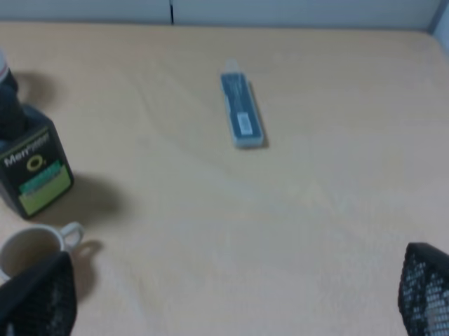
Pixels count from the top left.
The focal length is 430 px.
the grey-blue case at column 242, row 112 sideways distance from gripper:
Right by 29 mm.
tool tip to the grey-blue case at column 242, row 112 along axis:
400 mm.
